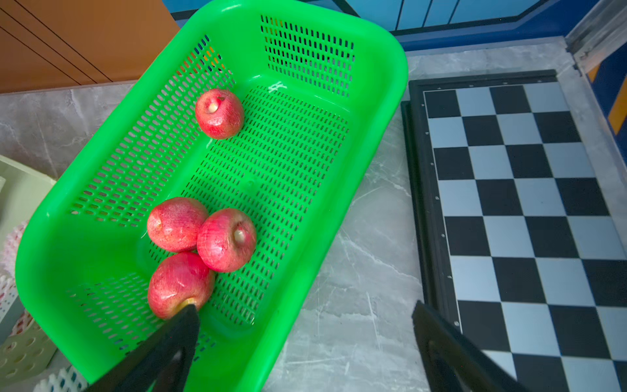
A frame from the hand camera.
How is the red apple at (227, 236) positioned relative to the camera? Give its x, y, z in millimeters, where the axes are x right, y down, z forward.
(-79, 41, 219)
